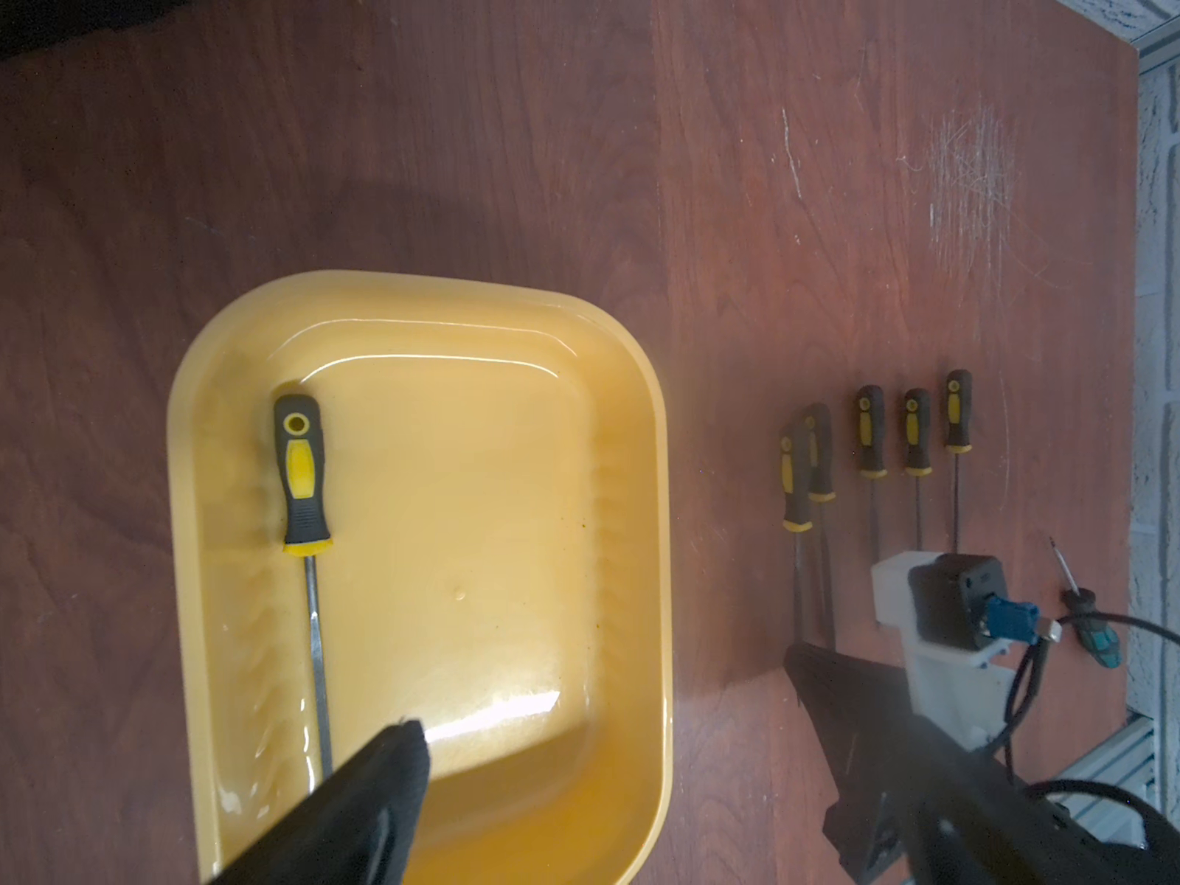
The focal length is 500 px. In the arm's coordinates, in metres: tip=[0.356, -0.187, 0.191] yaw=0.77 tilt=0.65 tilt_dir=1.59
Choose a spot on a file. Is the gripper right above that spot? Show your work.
File: at (300, 475)
Where the gripper would land: (502, 555)
Gap right in the image ≈ -0.081 m
Gap up in the image ≈ 0.041 m
Image right, in the arm's axes = (cos(yaw), sin(yaw)) = (cos(0.77), sin(0.77)) = (0.718, 0.696)
Image up, in the arm's axes = (-sin(yaw), cos(yaw)) = (-0.696, 0.718)
Move = gap right × image right + gap up × image up = -0.081 × (0.718, 0.696) + 0.041 × (-0.696, 0.718) = (-0.087, -0.027) m
New position = tip + move = (0.356, -0.187) + (-0.087, -0.027) = (0.269, -0.214) m
Length of the move = √((-0.087)² + (-0.027)²) = 0.091 m
Lined up (within 0.02 m)? 0.091 ≥ 0.02, so no
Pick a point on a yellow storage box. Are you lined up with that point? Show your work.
Yellow storage box: at (422, 292)
Where the gripper would land: (502, 555)
Gap right in the image ≈ -0.038 m
Gap up in the image ≈ 0.105 m
Image right, in the arm's axes = (cos(yaw), sin(yaw)) = (cos(0.77), sin(0.77)) = (0.718, 0.696)
Image up, in the arm's axes = (-sin(yaw), cos(yaw)) = (-0.696, 0.718)
Move = gap right × image right + gap up × image up = -0.038 × (0.718, 0.696) + 0.105 × (-0.696, 0.718) = (-0.100, 0.049) m
New position = tip + move = (0.356, -0.187) + (-0.100, 0.049) = (0.256, -0.138) m
Length of the move = √((-0.100)² + 0.049²) = 0.111 m
Lined up (within 0.02 m)? 0.111 ≥ 0.02, so no
